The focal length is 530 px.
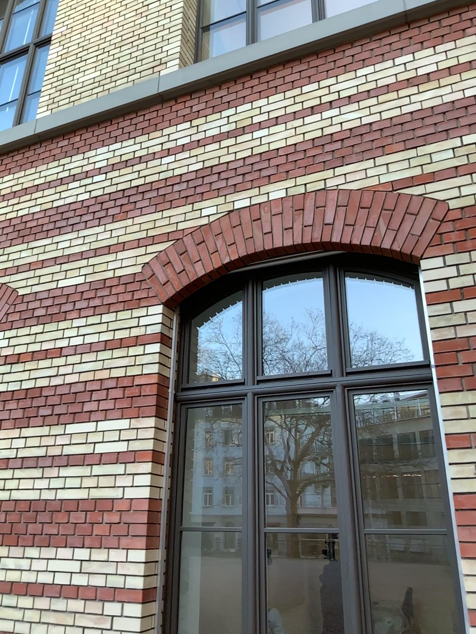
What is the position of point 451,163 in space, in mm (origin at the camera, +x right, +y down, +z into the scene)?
(1280, -879, 3145)

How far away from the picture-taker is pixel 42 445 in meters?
3.64

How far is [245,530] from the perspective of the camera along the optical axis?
10.2ft

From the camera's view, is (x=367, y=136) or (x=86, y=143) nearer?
(x=367, y=136)

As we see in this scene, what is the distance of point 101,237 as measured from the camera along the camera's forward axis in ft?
13.5

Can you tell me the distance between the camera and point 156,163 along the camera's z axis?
4188 mm

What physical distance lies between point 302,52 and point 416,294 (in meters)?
2.14

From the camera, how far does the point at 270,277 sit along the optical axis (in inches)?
147

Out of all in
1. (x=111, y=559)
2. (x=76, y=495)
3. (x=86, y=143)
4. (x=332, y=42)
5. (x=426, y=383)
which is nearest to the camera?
(x=426, y=383)

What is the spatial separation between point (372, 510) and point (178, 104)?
132 inches

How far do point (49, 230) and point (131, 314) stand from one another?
129 cm

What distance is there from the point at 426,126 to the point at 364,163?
1.42 feet

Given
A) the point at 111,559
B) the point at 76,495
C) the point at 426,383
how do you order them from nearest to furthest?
1. the point at 426,383
2. the point at 111,559
3. the point at 76,495

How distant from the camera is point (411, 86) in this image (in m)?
3.47

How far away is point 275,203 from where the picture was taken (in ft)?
11.7

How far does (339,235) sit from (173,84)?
2.08 meters

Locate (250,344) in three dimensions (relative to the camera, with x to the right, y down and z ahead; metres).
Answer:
(0.09, 0.23, 3.57)

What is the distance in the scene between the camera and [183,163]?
4066 mm

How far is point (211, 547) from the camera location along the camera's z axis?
448 centimetres

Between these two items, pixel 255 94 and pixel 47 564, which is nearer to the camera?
pixel 47 564

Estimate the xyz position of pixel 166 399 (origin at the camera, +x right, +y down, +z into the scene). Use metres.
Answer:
(-0.47, 0.58, 3.48)

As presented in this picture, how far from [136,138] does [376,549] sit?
11.5ft

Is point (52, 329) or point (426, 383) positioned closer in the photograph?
point (426, 383)
